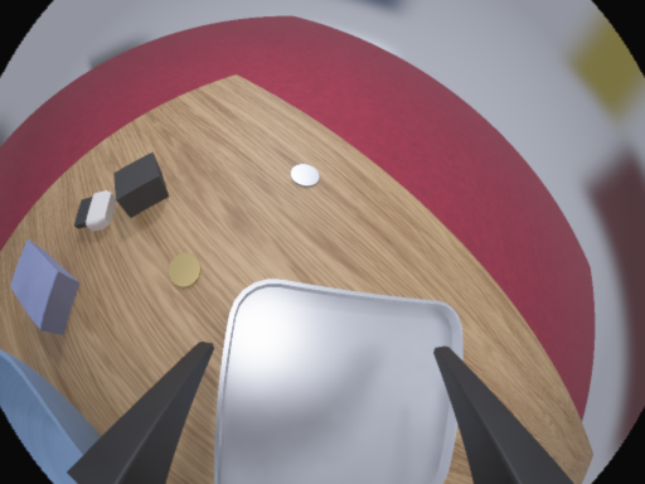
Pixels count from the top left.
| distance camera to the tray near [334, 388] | 10 cm |
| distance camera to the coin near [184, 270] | 11 cm |
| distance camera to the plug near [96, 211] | 9 cm |
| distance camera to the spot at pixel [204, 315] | 10 cm |
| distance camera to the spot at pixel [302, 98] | 149 cm |
